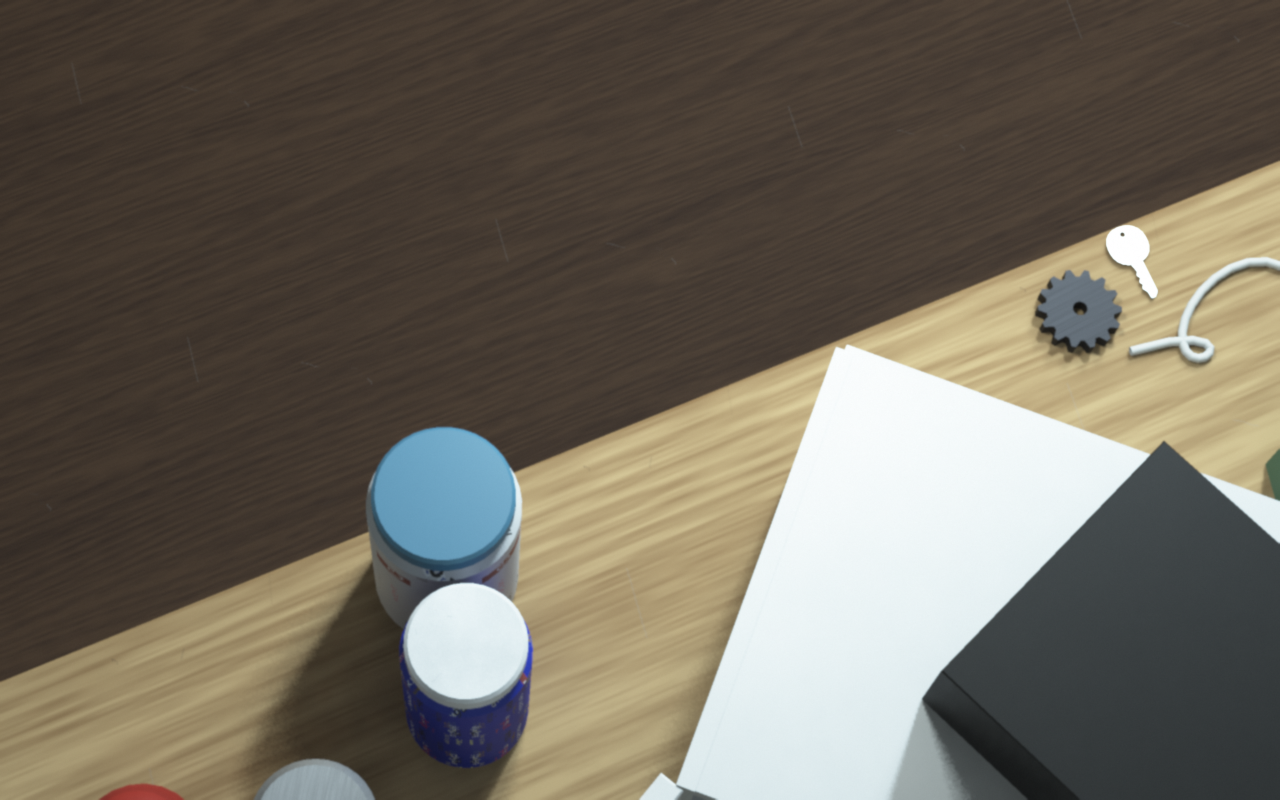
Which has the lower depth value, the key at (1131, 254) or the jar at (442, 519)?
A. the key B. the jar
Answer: B.
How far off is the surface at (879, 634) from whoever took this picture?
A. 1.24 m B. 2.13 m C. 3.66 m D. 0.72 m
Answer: A.
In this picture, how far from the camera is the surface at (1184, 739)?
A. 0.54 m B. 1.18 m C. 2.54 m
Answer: B.
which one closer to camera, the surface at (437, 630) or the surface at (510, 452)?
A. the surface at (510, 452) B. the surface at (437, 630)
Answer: B.
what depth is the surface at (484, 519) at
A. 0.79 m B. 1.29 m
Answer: B.
